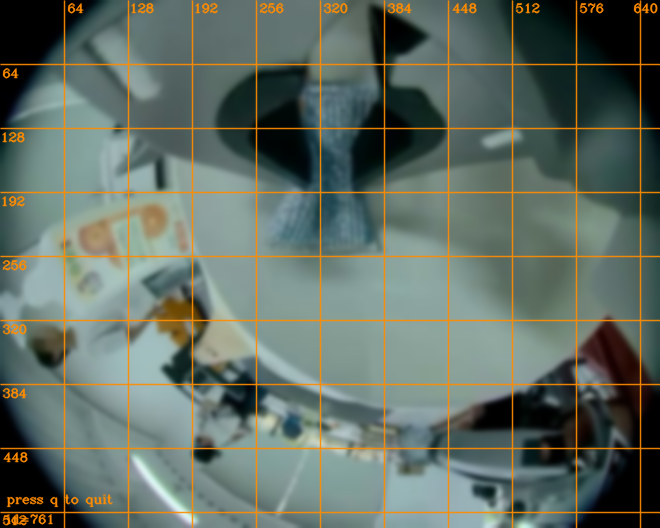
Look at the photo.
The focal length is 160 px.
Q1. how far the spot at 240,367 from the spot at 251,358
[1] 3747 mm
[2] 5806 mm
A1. 1

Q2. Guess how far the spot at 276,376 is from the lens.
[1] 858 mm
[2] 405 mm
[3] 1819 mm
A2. 2

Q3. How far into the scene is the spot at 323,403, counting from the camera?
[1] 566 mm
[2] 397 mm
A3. 2

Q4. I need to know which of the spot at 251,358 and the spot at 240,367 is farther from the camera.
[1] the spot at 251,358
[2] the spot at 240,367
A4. 2

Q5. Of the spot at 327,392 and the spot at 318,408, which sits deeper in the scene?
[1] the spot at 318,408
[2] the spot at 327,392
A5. 1

